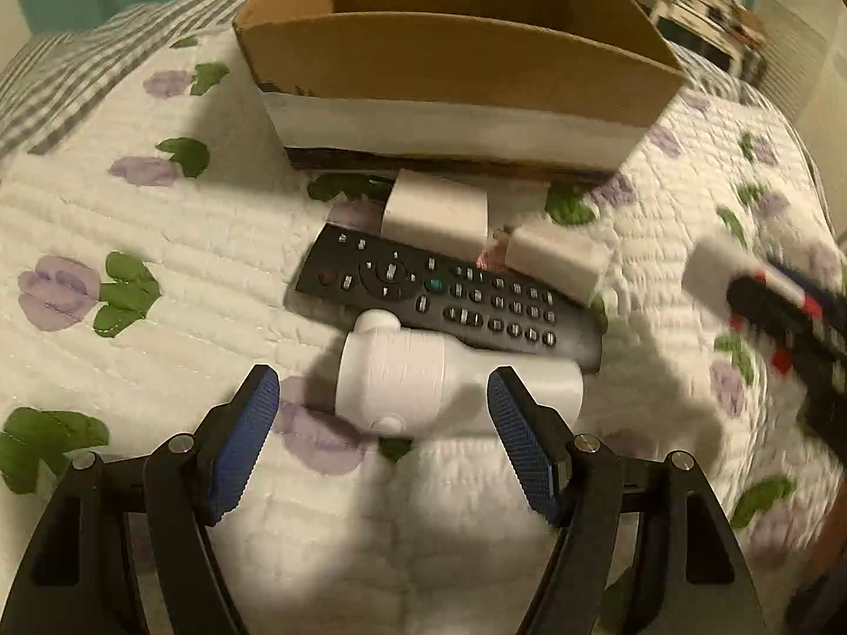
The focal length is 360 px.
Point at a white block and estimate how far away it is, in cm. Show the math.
Location: (432, 213)
Edges: (387, 202), (487, 227)
Size in the image = sqrt((487 - 387)^2 + (227 - 202)^2) = 103 px
Physical size ≈ 5.0 cm
Depth = focal length * physical size / size in the image = 360 * 5.0 / 103 = 17.5 cm
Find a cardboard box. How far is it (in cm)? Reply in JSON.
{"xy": [419, 46], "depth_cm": 12.7}
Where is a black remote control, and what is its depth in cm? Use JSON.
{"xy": [501, 311], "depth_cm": 15.6}
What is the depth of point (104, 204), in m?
0.150
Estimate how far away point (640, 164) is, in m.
0.214
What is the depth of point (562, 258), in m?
0.165
